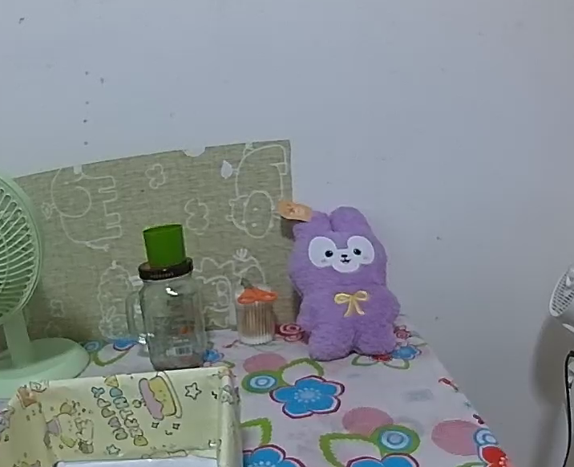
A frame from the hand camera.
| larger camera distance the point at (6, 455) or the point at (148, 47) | The point at (148, 47) |
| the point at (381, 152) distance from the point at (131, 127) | 37.5 cm |
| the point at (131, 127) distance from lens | 70.4 cm |
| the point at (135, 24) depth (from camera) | 67.6 cm |
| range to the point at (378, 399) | 51.9 cm |
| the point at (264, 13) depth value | 69.3 cm |
